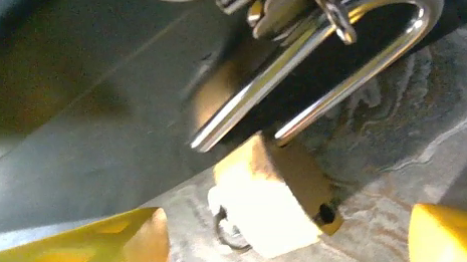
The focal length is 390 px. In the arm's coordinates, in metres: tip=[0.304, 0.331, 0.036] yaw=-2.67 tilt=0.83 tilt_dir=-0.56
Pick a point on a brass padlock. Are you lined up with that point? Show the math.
Brass padlock: pixel (269, 197)
Spot straight below the gripper: (289, 225)
Error right in the image ≈ -0.003 m
Error up in the image ≈ 0.006 m
Image right, in the arm's axes = (cos(yaw), sin(yaw)) = (cos(-2.67), sin(-2.67)) = (-0.891, -0.454)
Image up, in the arm's axes = (-sin(yaw), cos(yaw)) = (0.454, -0.891)
Move = error right × image right + error up × image up = -0.003 × (-0.891, -0.454) + 0.006 × (0.454, -0.891) = (0.005, -0.004) m
Goal = tip + move = (0.304, 0.331) + (0.005, -0.004) = (0.309, 0.327) m
Distance to move = √(0.005² + (-0.004)²) = 0.006 m
Lined up (within 0.02 m)? 0.006 < 0.02, so yes
